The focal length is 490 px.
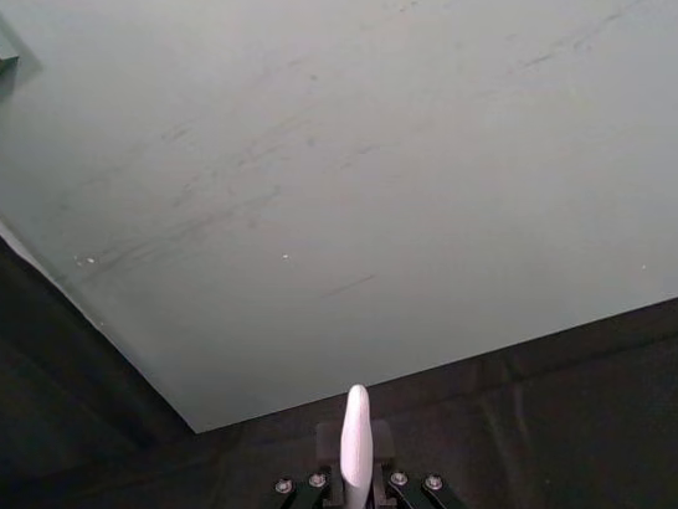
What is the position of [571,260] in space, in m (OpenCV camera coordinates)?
(0.331, 0.008, 0.707)

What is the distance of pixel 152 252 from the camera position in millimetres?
803

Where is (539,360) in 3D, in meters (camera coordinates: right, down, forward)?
(0.159, 0.084, 0.393)

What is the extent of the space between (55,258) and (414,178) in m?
0.638

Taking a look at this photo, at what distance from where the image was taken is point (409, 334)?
2.672 feet

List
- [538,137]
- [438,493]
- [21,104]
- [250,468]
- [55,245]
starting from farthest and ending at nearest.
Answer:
[55,245] → [21,104] → [538,137] → [250,468] → [438,493]

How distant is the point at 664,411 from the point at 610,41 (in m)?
0.434

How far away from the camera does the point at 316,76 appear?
62.4 centimetres

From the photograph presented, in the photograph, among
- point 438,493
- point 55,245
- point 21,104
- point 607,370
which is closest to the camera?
point 438,493

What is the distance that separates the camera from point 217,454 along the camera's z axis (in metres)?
0.494

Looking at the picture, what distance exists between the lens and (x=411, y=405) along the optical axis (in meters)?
0.420

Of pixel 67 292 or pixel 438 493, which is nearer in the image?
pixel 438 493

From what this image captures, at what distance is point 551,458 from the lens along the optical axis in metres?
0.324

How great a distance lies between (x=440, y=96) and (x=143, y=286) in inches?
22.86

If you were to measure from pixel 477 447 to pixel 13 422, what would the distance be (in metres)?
0.817

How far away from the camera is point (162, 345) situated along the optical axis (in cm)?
91.3

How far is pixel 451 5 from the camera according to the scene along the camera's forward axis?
1.850 ft

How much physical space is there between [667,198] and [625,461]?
46.9cm

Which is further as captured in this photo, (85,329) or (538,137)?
(85,329)

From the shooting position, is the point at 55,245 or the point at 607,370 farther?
the point at 55,245

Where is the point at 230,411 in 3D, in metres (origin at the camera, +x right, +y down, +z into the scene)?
(-0.220, 0.319, 0.981)

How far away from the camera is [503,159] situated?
0.646m

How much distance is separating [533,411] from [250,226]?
0.505 meters
